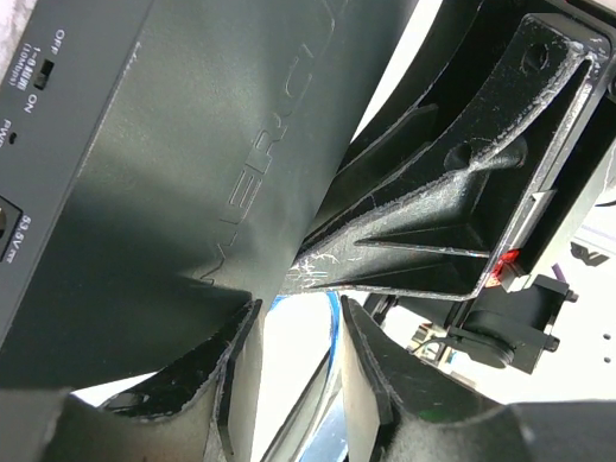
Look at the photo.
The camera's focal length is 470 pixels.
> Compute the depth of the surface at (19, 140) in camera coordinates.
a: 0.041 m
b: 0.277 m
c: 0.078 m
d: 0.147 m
c
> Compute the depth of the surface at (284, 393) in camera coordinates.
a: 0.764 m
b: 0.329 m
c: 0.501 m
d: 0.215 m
b
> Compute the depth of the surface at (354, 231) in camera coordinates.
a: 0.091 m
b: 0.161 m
b
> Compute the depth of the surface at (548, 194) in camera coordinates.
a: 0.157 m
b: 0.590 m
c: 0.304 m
a
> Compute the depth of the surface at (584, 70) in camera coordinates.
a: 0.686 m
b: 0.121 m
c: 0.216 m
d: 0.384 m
b
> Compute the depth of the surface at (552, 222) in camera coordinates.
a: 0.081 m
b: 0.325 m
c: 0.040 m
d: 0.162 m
d
